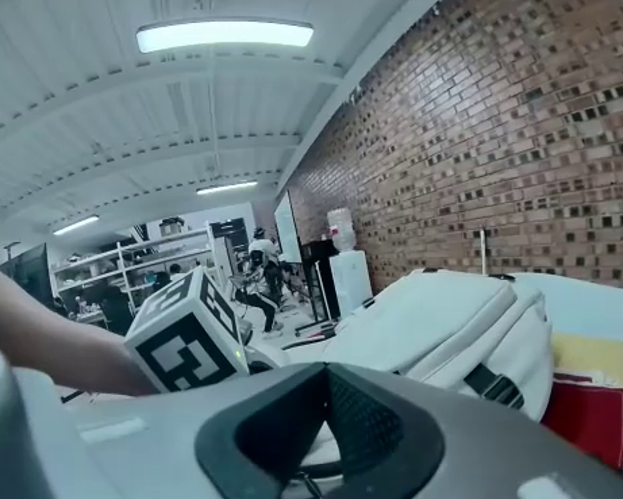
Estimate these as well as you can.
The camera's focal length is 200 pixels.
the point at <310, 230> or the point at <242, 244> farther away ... The point at <242, 244>
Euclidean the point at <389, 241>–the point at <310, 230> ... 6.2ft
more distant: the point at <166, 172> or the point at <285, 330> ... The point at <166, 172>
